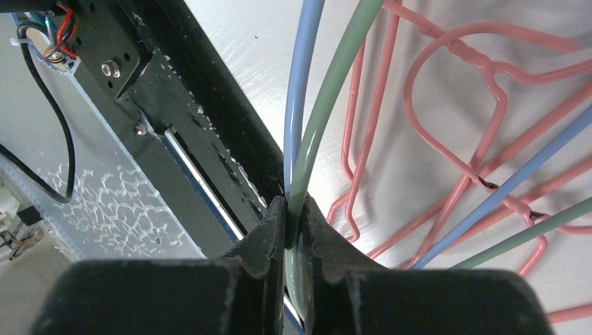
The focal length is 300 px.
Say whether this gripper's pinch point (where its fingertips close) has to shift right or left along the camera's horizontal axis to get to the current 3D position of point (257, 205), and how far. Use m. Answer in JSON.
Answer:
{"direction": "left", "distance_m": 0.031}

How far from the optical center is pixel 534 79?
0.404 ft

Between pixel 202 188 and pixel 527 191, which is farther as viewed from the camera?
pixel 202 188

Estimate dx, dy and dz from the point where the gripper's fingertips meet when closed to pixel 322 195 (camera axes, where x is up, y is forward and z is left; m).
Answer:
(-0.002, 0.054, -0.018)

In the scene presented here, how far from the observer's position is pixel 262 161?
236 mm

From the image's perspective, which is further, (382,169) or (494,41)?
(382,169)

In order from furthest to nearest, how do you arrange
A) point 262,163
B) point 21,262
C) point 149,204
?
point 21,262 > point 149,204 > point 262,163

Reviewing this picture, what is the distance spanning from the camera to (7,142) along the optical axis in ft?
1.458

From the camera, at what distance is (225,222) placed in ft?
0.890

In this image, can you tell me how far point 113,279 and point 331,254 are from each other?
0.057 meters

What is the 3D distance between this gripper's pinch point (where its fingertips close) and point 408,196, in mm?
70

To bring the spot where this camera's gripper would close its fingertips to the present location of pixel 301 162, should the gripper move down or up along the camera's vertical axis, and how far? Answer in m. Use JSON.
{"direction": "up", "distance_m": 0.019}

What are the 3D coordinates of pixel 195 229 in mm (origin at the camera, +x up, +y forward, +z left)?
(-60, 294, 101)

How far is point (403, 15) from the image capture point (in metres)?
0.134

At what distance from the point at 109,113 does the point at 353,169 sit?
0.762ft

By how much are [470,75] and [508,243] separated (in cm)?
9.2

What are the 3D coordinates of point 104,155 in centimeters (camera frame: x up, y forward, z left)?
(1.3, 31.9, 20.8)

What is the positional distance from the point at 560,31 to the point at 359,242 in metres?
0.151

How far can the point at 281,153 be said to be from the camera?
22.9cm

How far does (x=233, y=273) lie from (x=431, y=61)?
13.9cm

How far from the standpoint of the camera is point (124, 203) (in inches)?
13.61

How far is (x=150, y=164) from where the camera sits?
28.0cm

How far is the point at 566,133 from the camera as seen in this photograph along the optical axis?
0.412ft

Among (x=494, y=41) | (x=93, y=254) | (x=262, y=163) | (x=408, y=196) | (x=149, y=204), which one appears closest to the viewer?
(x=494, y=41)

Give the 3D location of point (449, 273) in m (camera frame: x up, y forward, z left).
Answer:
(-0.012, 0.033, -0.017)

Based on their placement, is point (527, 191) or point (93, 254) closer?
point (527, 191)

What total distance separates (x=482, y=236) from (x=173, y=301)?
0.579 feet
